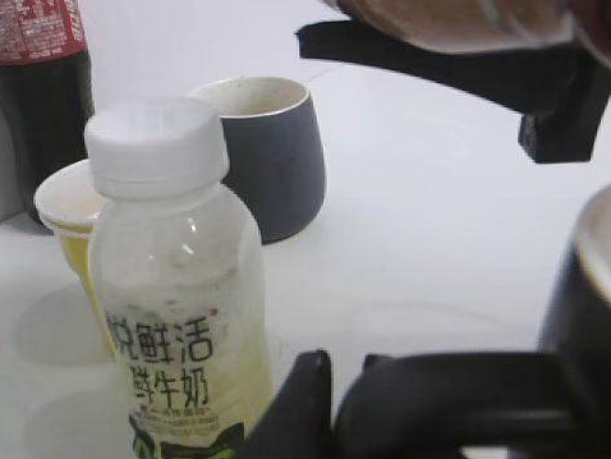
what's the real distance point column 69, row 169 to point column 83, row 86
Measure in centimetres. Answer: 12.1 cm
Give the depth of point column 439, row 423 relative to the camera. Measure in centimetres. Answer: 7.0 cm
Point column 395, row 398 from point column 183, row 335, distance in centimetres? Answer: 13.1 cm
